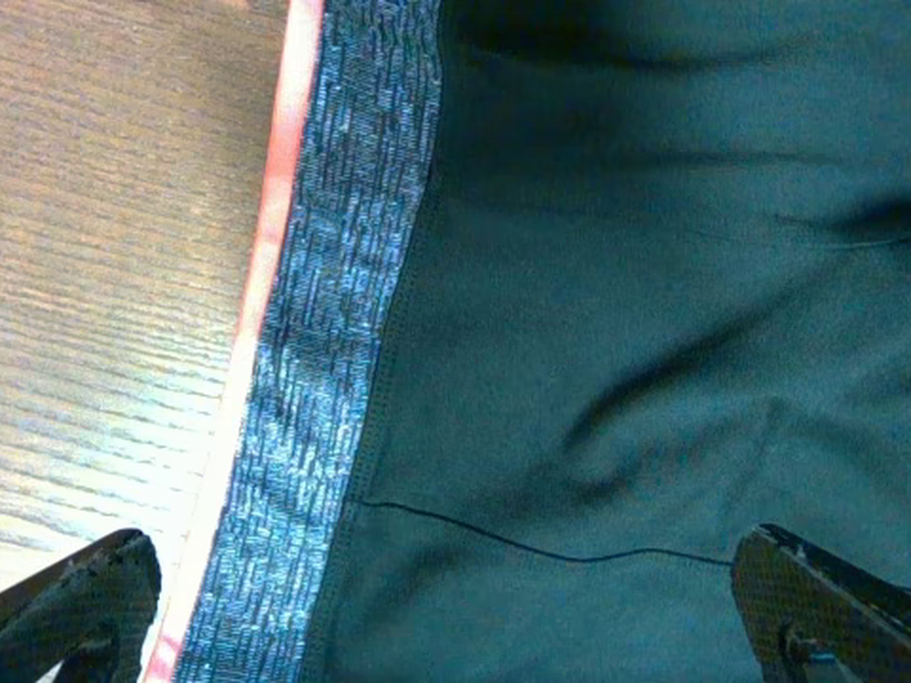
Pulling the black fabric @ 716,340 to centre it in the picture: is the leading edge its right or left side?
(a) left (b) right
(a)
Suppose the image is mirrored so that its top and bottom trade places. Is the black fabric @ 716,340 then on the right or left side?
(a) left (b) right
(b)
